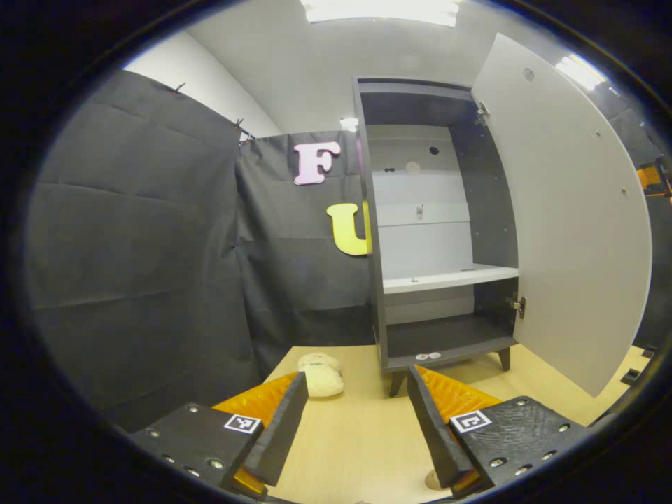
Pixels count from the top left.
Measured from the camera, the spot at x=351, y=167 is 1195 mm away.
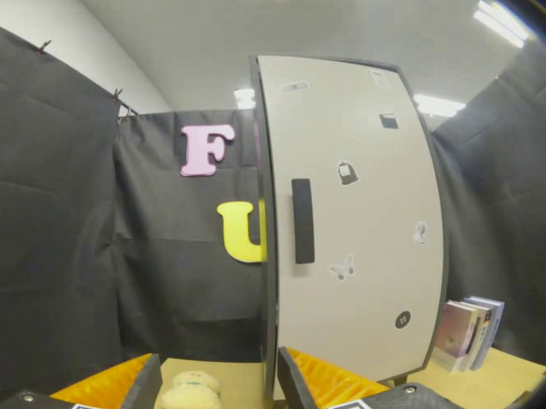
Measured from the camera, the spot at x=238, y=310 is 1028 mm away.
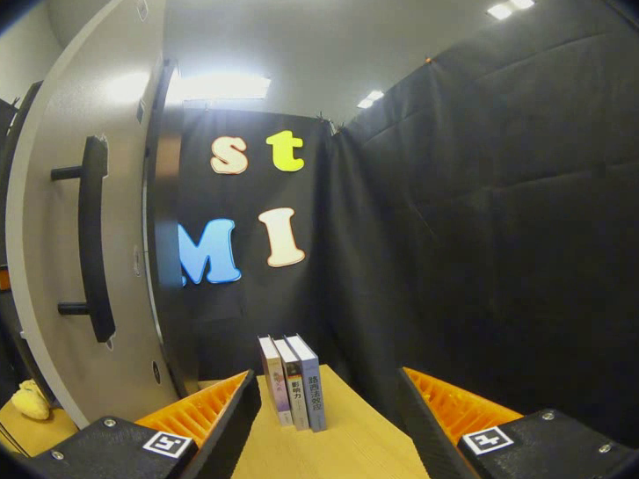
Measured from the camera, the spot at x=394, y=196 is 986 mm away.
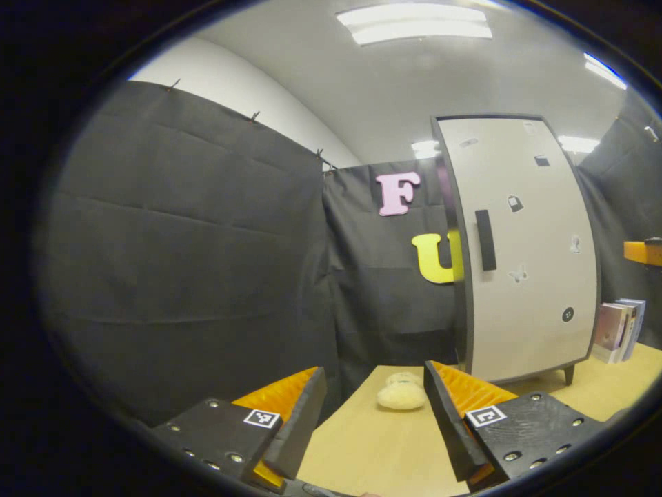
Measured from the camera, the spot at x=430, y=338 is 1138 mm away.
